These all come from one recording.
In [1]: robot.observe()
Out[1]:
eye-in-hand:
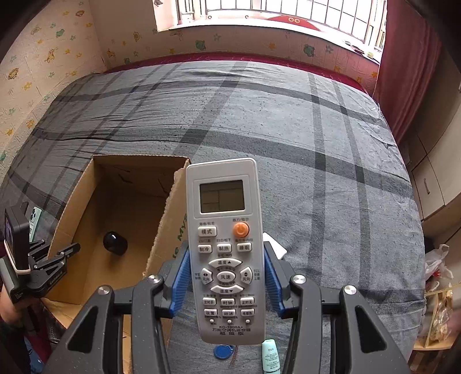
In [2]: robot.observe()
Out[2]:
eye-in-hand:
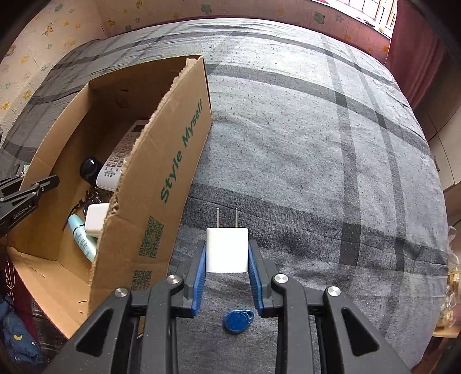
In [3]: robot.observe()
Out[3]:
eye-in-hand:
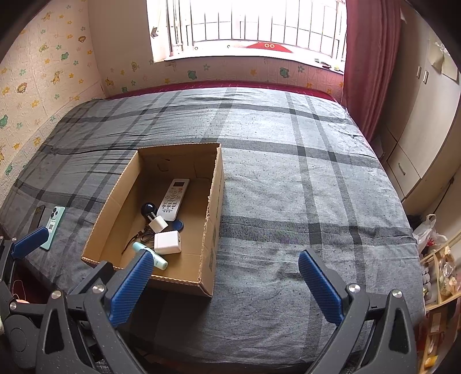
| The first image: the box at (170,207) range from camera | 20 centimeters. |
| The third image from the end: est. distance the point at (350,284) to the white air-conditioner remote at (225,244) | 29 centimeters. |
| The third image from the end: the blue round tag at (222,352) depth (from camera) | 20 centimeters. |
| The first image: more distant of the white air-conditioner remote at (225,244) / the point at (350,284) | The point at (350,284). |
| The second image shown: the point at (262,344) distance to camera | 14 centimeters. |
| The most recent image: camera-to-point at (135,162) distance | 38 centimeters. |
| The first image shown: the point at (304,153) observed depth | 37 centimeters. |
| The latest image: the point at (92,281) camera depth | 9 centimeters. |
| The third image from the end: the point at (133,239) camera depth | 29 centimeters. |
